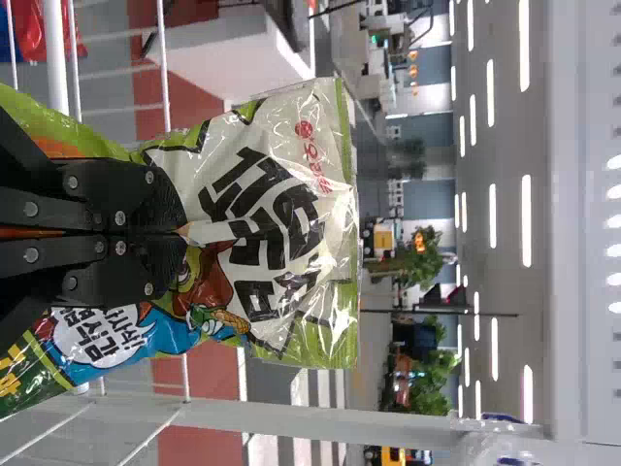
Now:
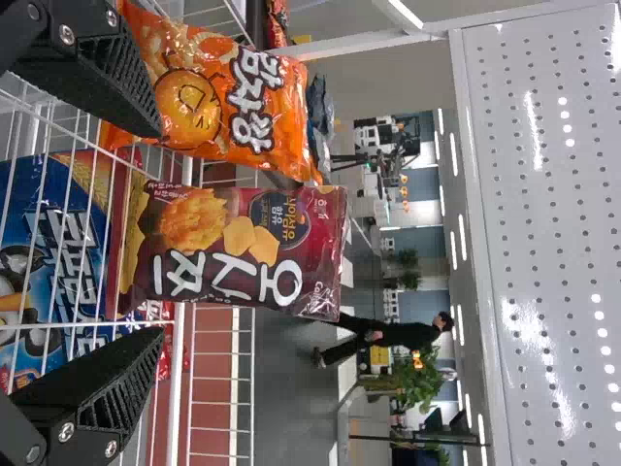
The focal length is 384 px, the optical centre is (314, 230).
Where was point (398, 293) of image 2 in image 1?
[403, 183]
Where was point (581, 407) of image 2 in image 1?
out of view
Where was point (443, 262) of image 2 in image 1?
[451, 151]
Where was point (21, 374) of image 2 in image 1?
out of view
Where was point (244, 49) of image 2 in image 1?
out of view
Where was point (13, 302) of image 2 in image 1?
out of view
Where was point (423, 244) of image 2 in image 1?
[430, 132]
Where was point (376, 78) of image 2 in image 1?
out of view
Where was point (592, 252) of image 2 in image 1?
out of view
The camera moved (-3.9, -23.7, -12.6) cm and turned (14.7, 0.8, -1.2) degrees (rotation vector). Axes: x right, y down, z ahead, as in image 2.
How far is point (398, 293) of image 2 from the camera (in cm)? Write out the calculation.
Same point in image 1: (403, 183)
Lens distortion: small
With the camera's turn undone = (403, 183) rotated by (-14.7, -0.8, 1.2) degrees = (397, 284)
Parallax in y = 284 - 293 = -9 px, too small to triangulate
Depth by eye ≈ 806.6 cm
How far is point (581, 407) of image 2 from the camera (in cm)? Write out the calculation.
Same point in image 1: out of view, so can't triangulate
Depth by eye ≈ 35.3 cm
